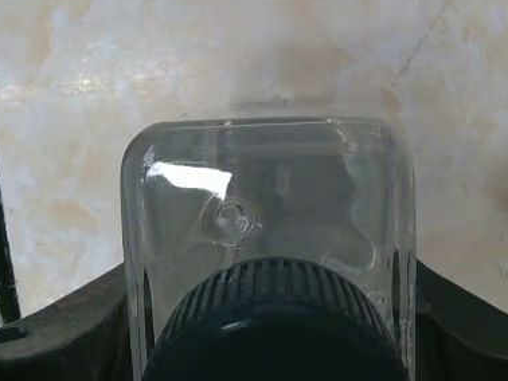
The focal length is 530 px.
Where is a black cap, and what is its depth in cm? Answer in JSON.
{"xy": [274, 377], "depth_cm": 7.0}
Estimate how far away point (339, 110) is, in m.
0.24
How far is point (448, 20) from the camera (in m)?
0.24
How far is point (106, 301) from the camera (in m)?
0.10
